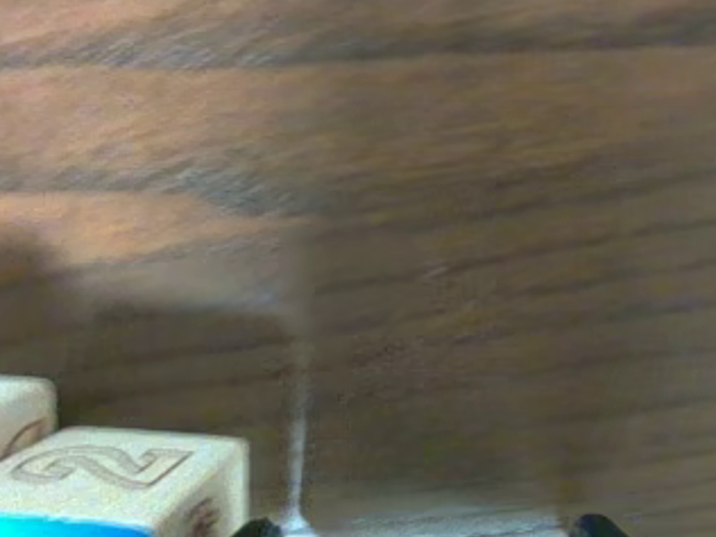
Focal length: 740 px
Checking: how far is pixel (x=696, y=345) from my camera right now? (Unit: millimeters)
95 millimeters
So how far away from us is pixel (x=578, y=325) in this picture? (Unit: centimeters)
9.8 centimeters
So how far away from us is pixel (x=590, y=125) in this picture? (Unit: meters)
0.096 meters
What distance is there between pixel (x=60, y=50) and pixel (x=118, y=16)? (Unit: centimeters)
1.0 centimeters
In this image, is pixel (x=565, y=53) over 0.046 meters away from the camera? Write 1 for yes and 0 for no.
1
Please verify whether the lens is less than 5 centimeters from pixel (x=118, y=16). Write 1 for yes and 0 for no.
0
